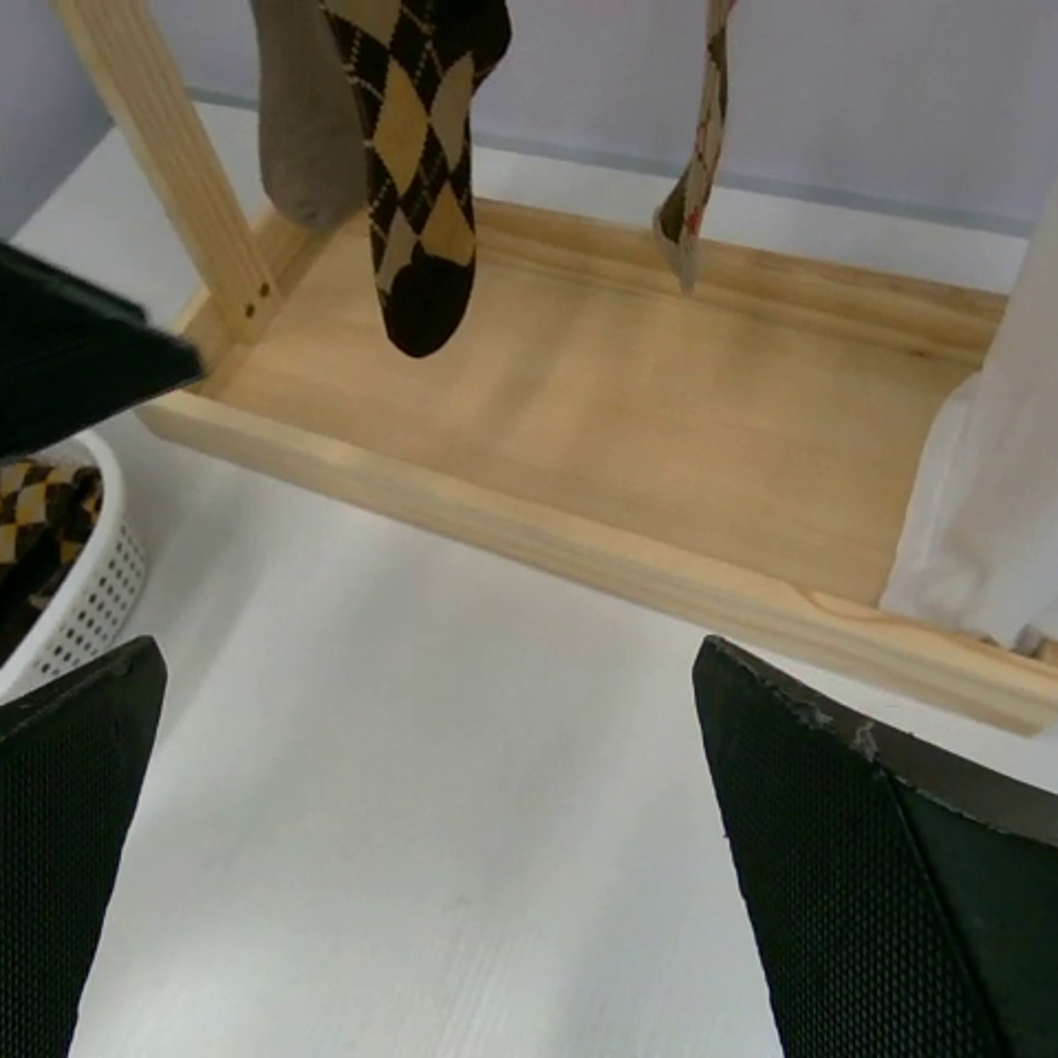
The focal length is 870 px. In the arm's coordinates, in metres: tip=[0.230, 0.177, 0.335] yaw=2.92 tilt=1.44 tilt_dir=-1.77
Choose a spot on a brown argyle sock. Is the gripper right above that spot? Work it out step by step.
Brown argyle sock: pixel (415, 56)
Spot straight below the gripper: (554, 931)
Gap right in the picture ~ -0.019 m
Gap up in the picture ~ 0.291 m
Picture right, in the arm's axes = (cos(yaw), sin(yaw)) = (cos(2.92), sin(2.92)) = (-0.976, 0.220)
Picture up, in the arm's axes = (-sin(yaw), cos(yaw)) = (-0.220, -0.976)
Move = gap right * picture right + gap up * picture up = -0.019 * (-0.976, 0.220) + 0.291 * (-0.220, -0.976) = (-0.045, -0.288) m
Goal = tip + move = (0.230, 0.177) + (-0.045, -0.288) = (0.185, -0.111) m
Distance to move = sqrt((-0.045)**2 + (-0.288)**2) = 0.291 m
Lined up (within 0.02 m)? 0.291 >= 0.02, so no
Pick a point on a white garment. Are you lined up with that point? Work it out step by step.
White garment: pixel (1028, 534)
Spot straight below the gripper: (554, 931)
Gap right in the picture ~ 0.201 m
Gap up in the picture ~ 0.117 m
Picture right, in the arm's axes = (cos(yaw), sin(yaw)) = (cos(2.92), sin(2.92)) = (-0.976, 0.220)
Picture up, in the arm's axes = (-sin(yaw), cos(yaw)) = (-0.220, -0.976)
Move = gap right * picture right + gap up * picture up = 0.201 * (-0.976, 0.220) + 0.117 * (-0.220, -0.976) = (-0.222, -0.070) m
Goal = tip + move = (0.230, 0.177) + (-0.222, -0.070) = (0.008, 0.107) m
Distance to move = sqrt((-0.222)**2 + (-0.070)**2) = 0.233 m
Lined up (within 0.02 m)? 0.233 >= 0.02, so no
